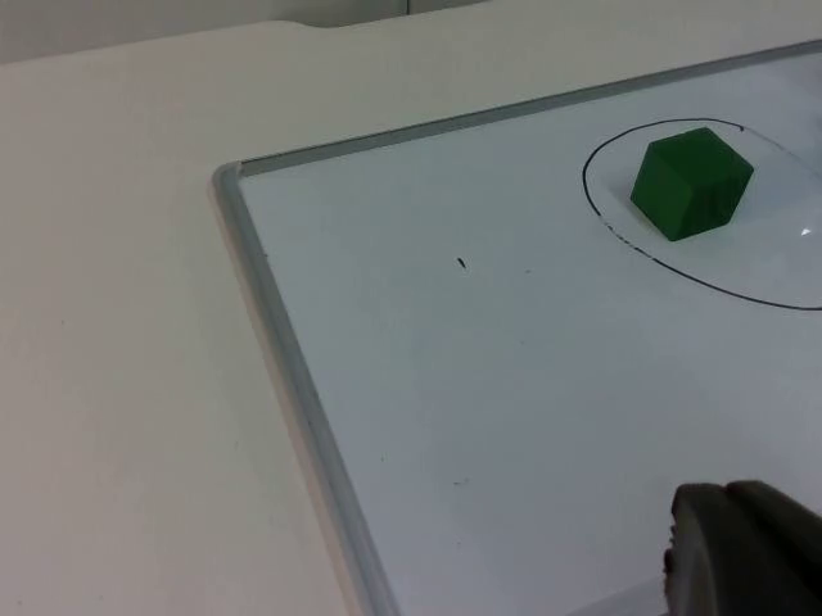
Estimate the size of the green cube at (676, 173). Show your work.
True size: about 7.9 cm
Opposite edges: (647, 147), (730, 220)
Size in the image = sqrt((730 - 647)^2 + (220 - 147)^2) = 111 px
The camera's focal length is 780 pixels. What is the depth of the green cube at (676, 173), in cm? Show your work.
Depth = focal length * true size / size in the image = 780 * 7.9 / 111 = 55.5 cm
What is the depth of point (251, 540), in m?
0.396
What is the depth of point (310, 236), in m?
0.538
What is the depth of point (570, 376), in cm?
46.7
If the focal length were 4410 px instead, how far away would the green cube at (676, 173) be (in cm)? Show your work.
Depth = focal length * true size / size in the image = 4410 * 7.9 / 111 = 313.9 cm
